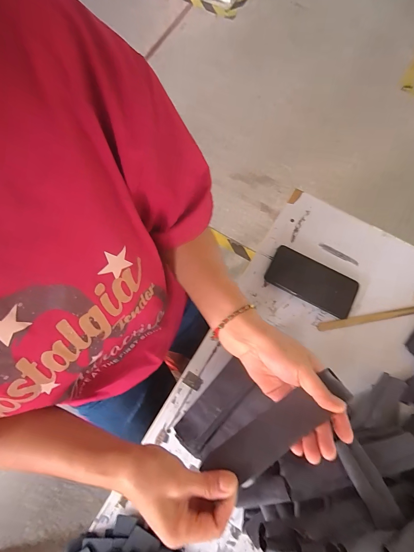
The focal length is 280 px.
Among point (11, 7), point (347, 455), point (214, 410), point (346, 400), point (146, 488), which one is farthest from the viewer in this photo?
point (214, 410)

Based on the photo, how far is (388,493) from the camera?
361 mm

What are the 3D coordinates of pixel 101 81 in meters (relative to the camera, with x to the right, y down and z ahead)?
(-0.076, -0.140, 0.202)

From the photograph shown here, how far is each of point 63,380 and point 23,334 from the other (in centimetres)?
8.1

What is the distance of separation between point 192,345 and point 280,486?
0.30 meters

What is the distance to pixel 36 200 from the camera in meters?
0.21

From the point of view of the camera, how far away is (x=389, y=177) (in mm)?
1987

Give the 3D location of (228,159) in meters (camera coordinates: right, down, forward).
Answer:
(0.124, -0.675, 1.627)

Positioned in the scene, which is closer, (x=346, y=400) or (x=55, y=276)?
(x=55, y=276)

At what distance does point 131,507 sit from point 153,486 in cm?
23.9

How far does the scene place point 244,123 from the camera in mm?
1676

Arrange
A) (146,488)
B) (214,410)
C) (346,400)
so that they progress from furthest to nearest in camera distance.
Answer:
(214,410) → (346,400) → (146,488)

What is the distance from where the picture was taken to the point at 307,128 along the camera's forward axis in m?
1.71

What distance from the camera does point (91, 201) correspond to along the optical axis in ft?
0.77

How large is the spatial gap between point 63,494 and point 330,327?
1.28m

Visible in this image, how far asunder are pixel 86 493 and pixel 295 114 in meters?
2.16

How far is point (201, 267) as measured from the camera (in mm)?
370

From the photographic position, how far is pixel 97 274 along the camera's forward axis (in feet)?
0.85

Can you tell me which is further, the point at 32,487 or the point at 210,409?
the point at 32,487

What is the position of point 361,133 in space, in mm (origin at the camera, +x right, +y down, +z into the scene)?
(1026, -947, 1866)

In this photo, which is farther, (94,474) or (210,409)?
(210,409)

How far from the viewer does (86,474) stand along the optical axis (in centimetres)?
30.4

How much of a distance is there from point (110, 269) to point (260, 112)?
1.76 meters
